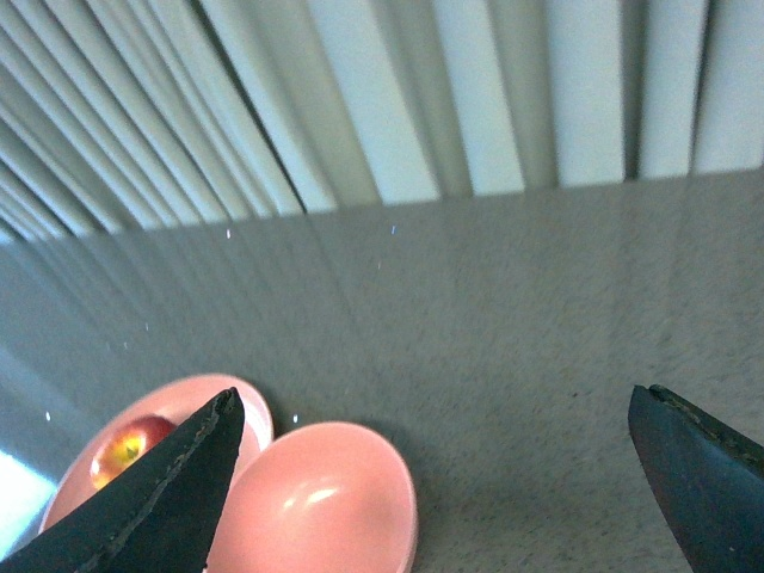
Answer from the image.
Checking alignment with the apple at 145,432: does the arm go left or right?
left
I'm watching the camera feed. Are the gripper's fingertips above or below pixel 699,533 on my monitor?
above
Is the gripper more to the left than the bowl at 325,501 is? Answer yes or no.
no
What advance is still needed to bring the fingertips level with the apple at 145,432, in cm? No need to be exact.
21
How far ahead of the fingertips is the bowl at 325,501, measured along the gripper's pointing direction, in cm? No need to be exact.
15
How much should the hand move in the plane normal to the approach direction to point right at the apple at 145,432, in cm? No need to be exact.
left: 21 and down: 23
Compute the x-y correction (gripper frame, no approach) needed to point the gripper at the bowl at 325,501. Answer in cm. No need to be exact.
left: 5 and down: 24
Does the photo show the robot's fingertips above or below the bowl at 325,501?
above
